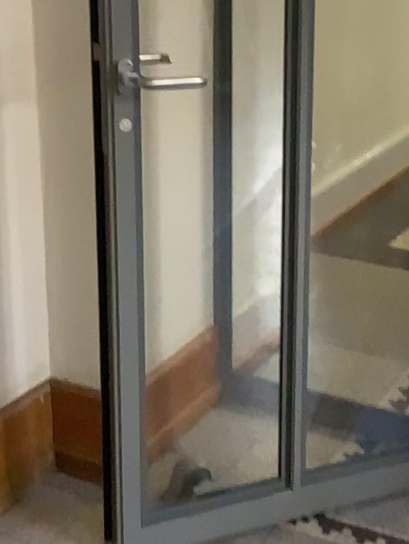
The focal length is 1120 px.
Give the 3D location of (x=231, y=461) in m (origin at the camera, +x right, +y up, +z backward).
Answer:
(0.06, -0.44, -2.68)

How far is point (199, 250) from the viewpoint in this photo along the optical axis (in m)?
2.95

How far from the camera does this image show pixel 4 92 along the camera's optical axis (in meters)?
2.44

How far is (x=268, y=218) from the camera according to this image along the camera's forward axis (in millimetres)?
2872

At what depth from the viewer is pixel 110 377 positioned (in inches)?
91.2

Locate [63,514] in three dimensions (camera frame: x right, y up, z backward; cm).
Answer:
(-31, -53, -260)

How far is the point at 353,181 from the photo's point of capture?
4515 millimetres

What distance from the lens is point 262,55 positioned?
2.73 m

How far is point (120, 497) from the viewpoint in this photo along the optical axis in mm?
2419

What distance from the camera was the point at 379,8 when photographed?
4.45 metres

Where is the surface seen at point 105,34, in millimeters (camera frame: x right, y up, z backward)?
(-186, 441, -2064)

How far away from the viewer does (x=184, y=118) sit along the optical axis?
2846 millimetres
